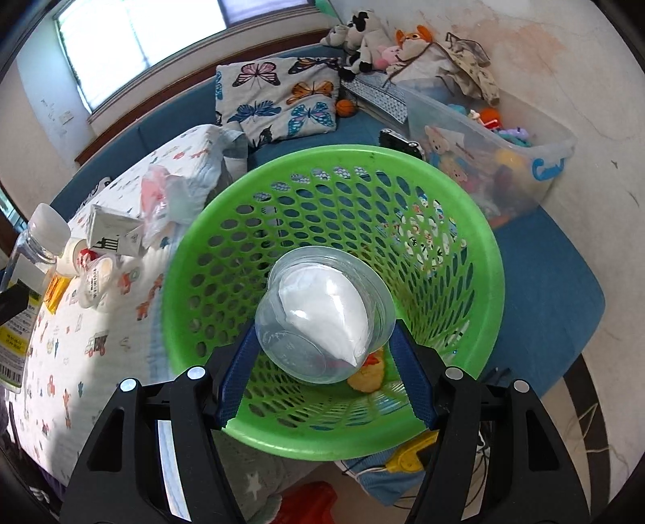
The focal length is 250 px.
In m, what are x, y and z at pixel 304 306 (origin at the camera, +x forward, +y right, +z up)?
(0.102, -0.008, -0.019)

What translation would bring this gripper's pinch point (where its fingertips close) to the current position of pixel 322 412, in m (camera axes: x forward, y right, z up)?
(0.057, -0.003, -0.096)

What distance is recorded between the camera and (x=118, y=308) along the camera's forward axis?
190mm

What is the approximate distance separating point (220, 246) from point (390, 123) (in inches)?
32.62

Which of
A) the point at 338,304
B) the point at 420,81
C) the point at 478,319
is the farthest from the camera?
the point at 420,81

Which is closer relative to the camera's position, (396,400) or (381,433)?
(381,433)

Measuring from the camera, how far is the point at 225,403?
0.215 feet

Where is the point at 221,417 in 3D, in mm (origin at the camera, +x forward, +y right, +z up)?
(60, -32, -48)

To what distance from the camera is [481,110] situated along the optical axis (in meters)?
0.530

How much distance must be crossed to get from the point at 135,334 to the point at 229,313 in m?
0.106

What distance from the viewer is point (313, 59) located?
881 mm

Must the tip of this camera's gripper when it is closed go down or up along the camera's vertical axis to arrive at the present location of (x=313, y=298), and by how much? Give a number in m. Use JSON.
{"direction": "up", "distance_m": 0.020}

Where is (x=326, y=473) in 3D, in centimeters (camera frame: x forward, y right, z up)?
(35.3, 0.4, -41.8)

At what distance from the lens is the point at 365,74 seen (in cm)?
85.3

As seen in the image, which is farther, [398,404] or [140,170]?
[140,170]

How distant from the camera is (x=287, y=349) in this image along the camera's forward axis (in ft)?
0.331

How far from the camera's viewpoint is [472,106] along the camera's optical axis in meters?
0.562

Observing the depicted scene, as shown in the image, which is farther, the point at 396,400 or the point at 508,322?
the point at 508,322

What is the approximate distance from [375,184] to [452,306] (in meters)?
0.146

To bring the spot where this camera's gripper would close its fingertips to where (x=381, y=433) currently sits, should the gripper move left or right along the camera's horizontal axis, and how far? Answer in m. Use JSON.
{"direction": "right", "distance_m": 0.028}

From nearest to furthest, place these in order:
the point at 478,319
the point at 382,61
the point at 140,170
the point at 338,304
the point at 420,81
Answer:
the point at 338,304, the point at 478,319, the point at 140,170, the point at 420,81, the point at 382,61

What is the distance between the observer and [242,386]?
8.6cm

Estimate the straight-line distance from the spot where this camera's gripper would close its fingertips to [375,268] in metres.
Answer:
0.245

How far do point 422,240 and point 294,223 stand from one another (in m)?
0.154

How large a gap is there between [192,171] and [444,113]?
507mm

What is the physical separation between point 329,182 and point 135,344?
258 millimetres

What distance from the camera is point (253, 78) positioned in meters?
0.859
